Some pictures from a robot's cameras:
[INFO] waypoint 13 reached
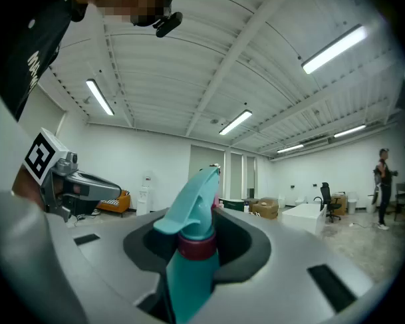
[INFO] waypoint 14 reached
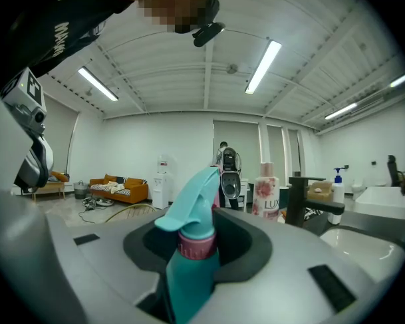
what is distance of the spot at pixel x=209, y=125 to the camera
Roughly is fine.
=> approx. 2.8 m
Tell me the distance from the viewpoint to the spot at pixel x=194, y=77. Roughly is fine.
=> approx. 1.7 m
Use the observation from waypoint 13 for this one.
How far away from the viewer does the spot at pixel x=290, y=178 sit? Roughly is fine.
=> approx. 3.9 m
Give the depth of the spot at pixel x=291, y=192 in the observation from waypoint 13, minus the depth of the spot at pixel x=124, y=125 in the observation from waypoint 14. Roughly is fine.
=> 1.0 m
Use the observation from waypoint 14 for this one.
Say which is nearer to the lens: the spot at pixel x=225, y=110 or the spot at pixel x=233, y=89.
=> the spot at pixel x=233, y=89
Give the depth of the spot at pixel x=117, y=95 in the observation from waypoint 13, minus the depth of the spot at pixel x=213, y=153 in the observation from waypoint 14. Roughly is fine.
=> -1.3 m
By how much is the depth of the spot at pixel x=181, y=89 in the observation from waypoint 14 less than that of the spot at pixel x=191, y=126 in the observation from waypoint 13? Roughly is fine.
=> 0.8 m
